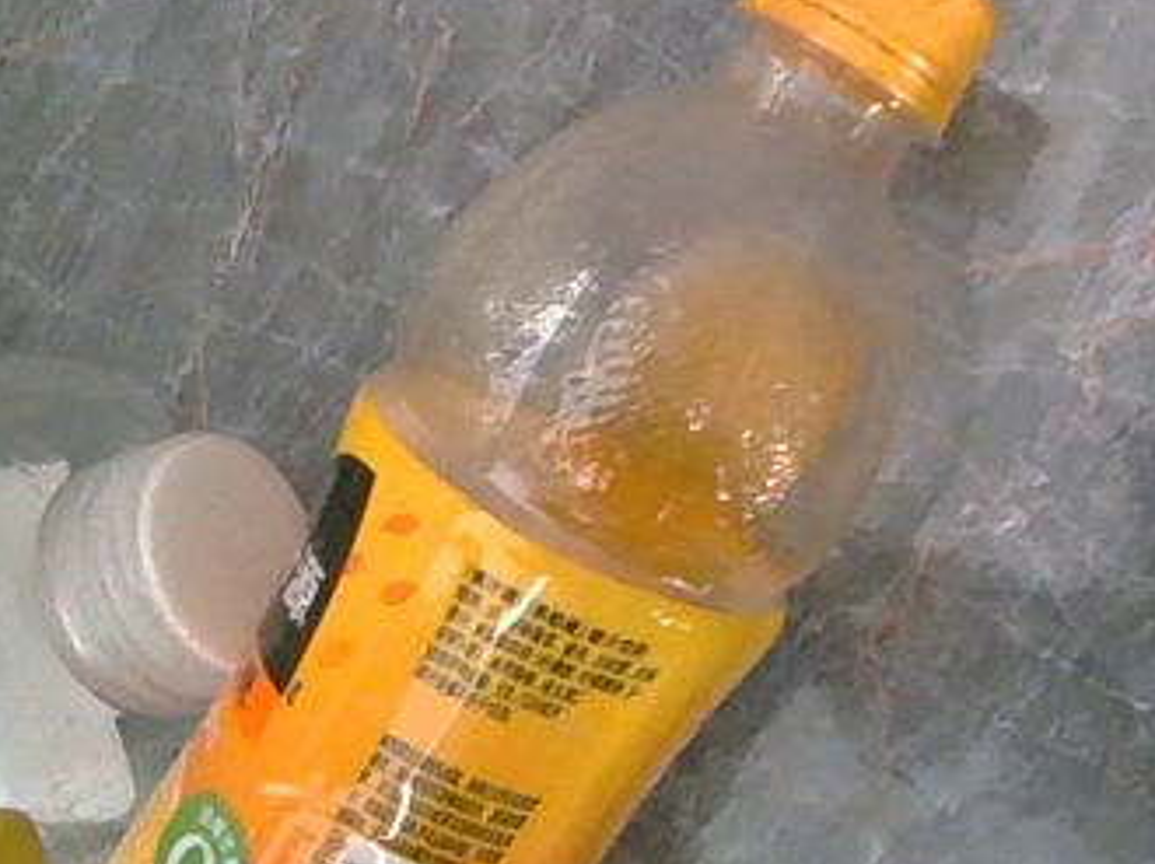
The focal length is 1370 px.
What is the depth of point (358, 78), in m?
0.24
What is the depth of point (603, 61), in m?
0.22
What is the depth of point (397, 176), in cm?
23.3
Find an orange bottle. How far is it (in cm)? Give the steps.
Position in the image: (624, 425)
Opposite edges: (331, 504), (705, 715)
Size in the image = √((705 - 331)² + (715 - 504)²) = 429 px
True size ≈ 5.2 cm
Depth = focal length · true size / size in the image = 1370 · 5.2 / 429 = 16.6 cm
